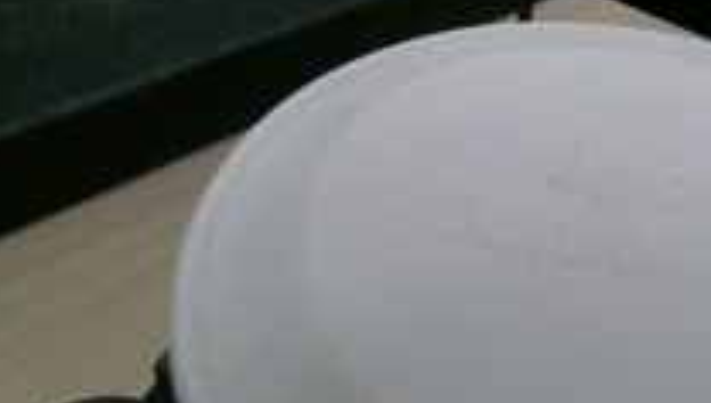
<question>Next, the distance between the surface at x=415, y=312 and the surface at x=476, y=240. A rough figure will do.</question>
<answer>The surface at x=415, y=312 and the surface at x=476, y=240 are 1cm apart.</answer>
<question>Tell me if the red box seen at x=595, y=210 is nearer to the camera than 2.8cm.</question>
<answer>I don't see any red box in this image.</answer>
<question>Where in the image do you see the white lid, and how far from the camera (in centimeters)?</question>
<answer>x=644, y=353, 7cm</answer>
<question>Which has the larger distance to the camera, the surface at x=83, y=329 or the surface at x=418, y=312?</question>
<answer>Between the surface at x=83, y=329 and the surface at x=418, y=312, the object deeper in the scene is the surface at x=83, y=329.</answer>
